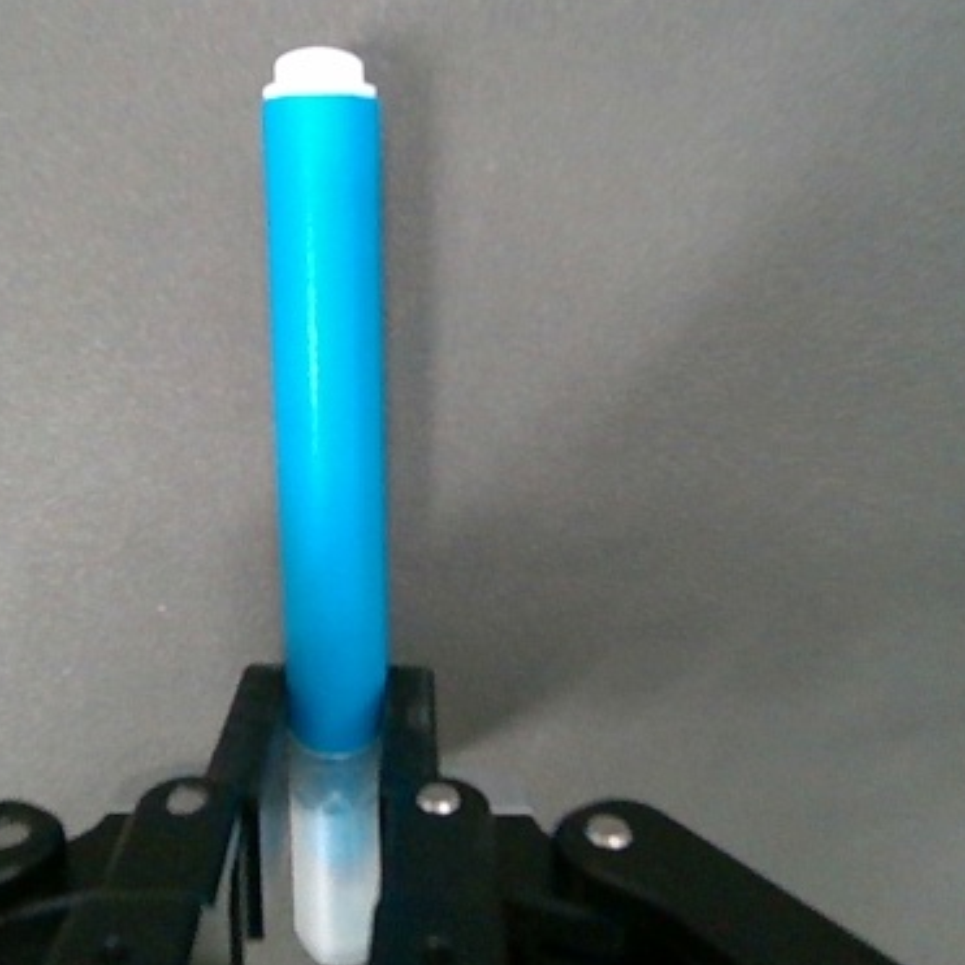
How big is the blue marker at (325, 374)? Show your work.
True size ≈ 10.0 cm
Edge pixels: (319, 47), (332, 752)
Size in the image = √((332 − 319)² + (752 − 47)²) = 705 px
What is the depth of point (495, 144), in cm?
15.1
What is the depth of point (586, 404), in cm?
15.8
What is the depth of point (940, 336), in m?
0.15
